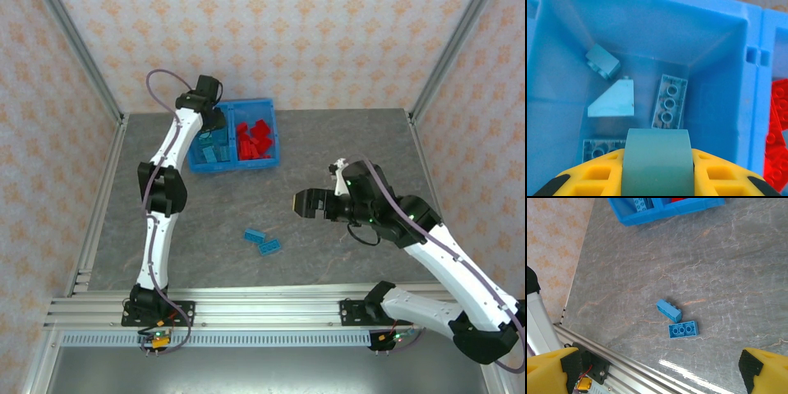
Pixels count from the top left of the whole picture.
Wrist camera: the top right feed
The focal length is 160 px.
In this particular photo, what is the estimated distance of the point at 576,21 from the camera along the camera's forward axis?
0.421 ft

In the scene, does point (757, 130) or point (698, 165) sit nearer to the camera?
point (698, 165)

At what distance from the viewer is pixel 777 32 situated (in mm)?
119

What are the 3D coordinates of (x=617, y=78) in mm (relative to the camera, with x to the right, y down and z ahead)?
(-47, -24, 201)

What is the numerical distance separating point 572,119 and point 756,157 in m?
0.159

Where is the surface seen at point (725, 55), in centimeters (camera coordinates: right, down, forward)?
(5.8, -3.5, 13.2)

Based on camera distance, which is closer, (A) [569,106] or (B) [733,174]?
(B) [733,174]

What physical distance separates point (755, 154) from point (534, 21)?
0.156m

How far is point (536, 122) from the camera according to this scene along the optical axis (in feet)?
0.339

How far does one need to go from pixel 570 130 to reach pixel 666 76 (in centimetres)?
11.8

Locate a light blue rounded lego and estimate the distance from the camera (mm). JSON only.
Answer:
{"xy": [656, 147], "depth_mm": 75}

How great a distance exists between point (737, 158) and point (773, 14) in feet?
0.340

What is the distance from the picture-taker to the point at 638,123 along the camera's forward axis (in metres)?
0.202

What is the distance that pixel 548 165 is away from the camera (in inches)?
5.01

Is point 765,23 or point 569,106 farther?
point 569,106

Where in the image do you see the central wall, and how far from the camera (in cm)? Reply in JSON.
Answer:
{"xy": [757, 102], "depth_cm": 10.6}

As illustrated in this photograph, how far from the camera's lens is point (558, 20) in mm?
109

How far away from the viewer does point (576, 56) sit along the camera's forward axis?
143 millimetres

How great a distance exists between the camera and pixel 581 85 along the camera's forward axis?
16.7cm
